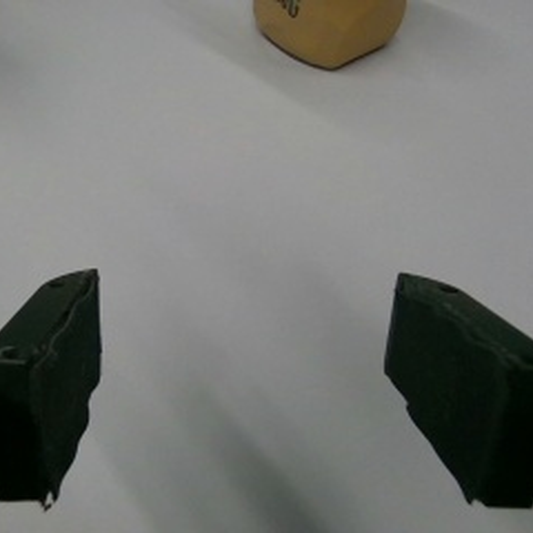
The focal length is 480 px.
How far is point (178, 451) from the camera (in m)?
0.153
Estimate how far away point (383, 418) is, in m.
0.154
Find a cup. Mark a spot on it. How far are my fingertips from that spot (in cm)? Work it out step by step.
Where the fingertips would meet: pixel (235, 294), depth ≈ 11.2 cm
Cup: pixel (329, 27), depth ≈ 24.2 cm
Forward = object depth − fingertip depth = 24.2 − 11.2 = 13.0 cm
Right of the fingertips ≈ 5.8 cm
Down from the fingertips ≈ -12.7 cm
Total distance = √(forward² + right² + down²) = √(13.0² + 5.8² + (-12.7)²) = 19.1 cm
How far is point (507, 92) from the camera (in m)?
0.241
